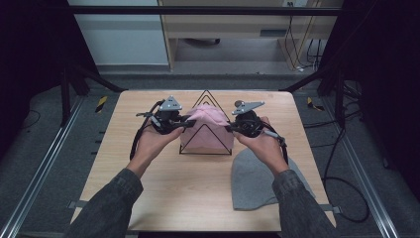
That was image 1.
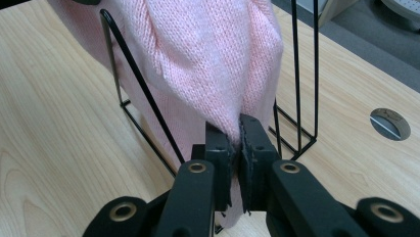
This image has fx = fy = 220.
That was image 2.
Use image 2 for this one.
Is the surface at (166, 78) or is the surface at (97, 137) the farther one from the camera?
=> The surface at (97, 137), I'd say.
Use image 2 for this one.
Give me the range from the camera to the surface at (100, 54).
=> Maybe 161mm.
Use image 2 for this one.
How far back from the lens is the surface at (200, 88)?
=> 90mm or so.
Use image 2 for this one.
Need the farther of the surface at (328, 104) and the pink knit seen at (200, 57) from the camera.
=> The surface at (328, 104) is further away.
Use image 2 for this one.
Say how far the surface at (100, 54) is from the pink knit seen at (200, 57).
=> The distance is about 108mm.
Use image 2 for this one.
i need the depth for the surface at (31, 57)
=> 327mm, roughly.
